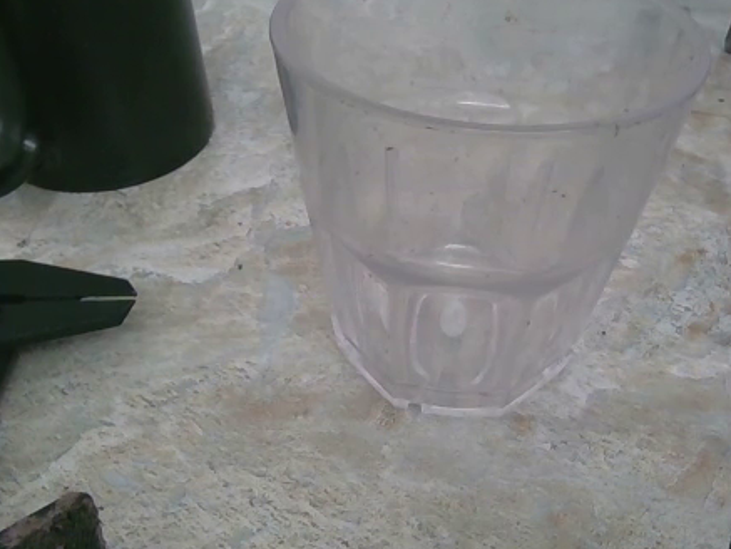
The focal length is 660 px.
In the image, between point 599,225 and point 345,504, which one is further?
point 345,504

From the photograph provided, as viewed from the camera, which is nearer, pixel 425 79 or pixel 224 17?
pixel 425 79

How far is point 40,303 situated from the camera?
17.8 centimetres

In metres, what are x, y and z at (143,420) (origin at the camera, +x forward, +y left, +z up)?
(0.169, 0.056, -0.037)

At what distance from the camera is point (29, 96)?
0.695 ft

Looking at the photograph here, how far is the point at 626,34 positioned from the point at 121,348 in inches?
5.98

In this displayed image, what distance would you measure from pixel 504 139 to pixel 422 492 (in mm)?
89

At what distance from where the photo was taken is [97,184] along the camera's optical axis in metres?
0.237

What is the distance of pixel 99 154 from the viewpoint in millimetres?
230

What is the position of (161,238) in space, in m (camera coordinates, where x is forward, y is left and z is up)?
(0.221, 0.067, 0.012)

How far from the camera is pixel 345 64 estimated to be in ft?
0.509

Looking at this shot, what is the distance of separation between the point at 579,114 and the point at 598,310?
61 millimetres

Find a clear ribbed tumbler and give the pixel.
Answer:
(485,231)

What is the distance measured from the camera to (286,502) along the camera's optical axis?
0.494ft

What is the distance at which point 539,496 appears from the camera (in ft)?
0.492

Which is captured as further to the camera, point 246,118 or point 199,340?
point 246,118

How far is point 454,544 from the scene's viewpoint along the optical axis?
142mm

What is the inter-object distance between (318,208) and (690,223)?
0.151m
